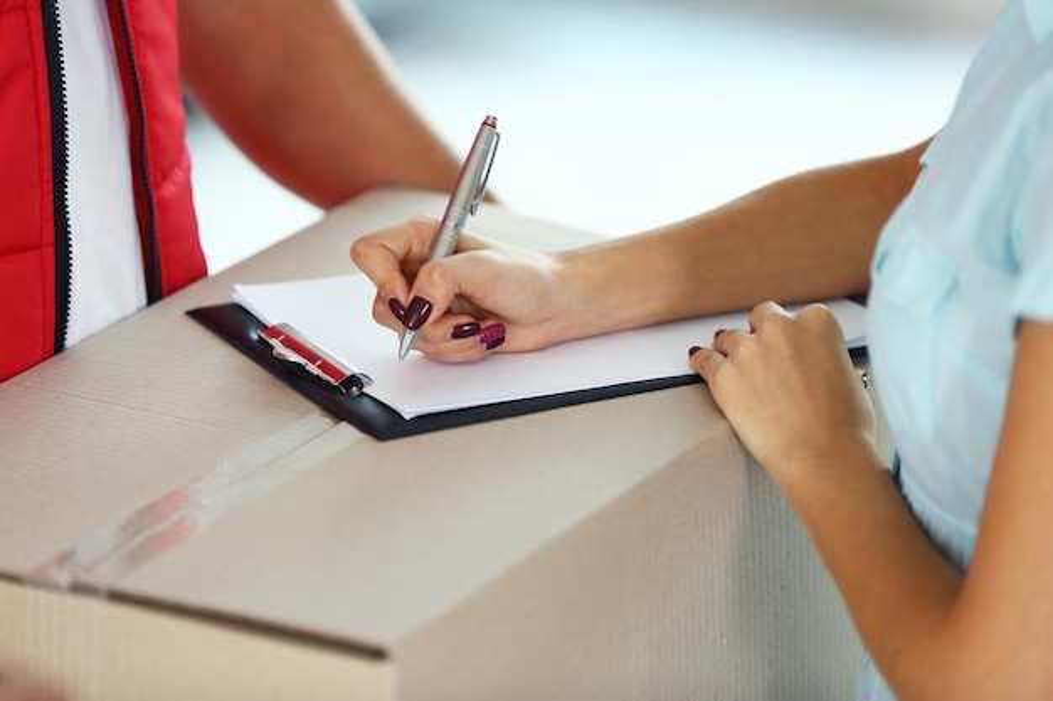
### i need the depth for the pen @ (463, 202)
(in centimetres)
121.7 cm

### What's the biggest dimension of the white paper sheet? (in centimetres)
31.1 cm

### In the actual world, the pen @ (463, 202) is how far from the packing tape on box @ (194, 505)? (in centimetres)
23.4 cm

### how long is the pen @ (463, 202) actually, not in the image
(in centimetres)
13.0 cm

